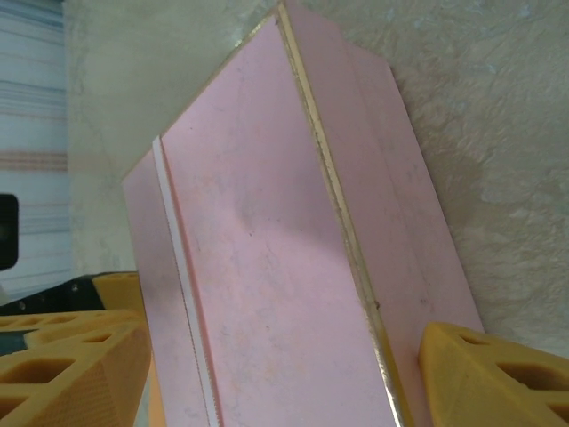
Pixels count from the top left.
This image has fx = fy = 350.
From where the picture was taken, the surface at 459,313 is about 0.122 meters away.
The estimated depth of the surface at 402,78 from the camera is 0.152 meters.
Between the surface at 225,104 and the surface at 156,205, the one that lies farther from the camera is the surface at 156,205.
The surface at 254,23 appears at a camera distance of 0.219 meters.
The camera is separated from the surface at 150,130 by 0.334 meters.
